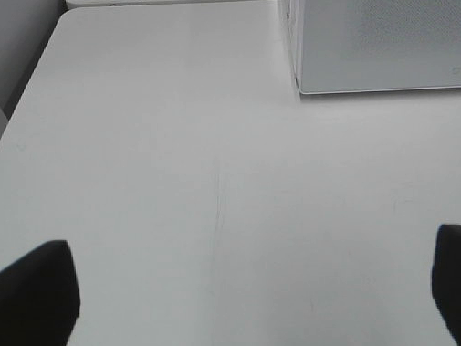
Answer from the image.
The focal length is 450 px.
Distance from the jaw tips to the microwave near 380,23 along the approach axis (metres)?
0.373 m.

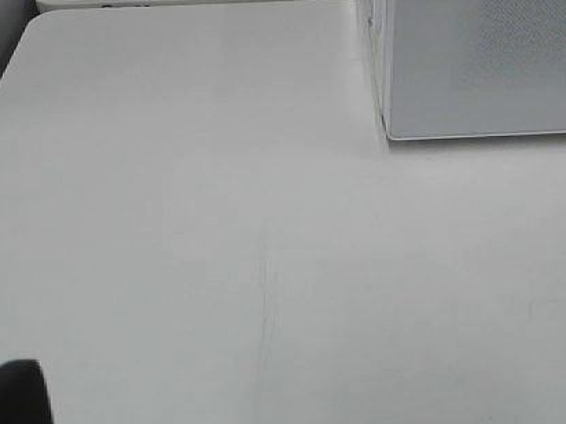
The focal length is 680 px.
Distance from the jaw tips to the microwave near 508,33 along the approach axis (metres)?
0.379 m.

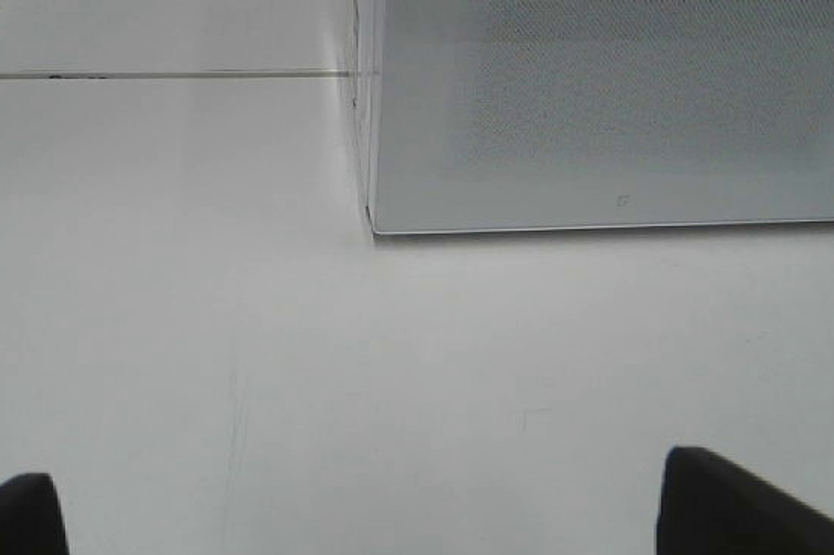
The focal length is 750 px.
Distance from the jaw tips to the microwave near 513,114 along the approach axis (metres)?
0.387 m.

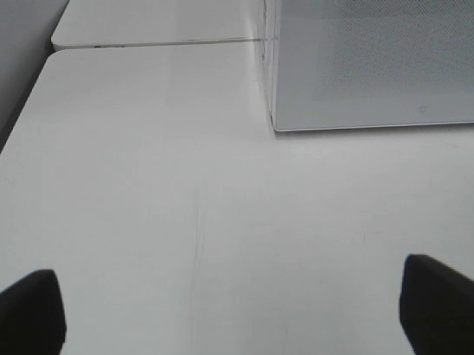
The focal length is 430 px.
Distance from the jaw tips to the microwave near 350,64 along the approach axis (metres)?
0.380 m.

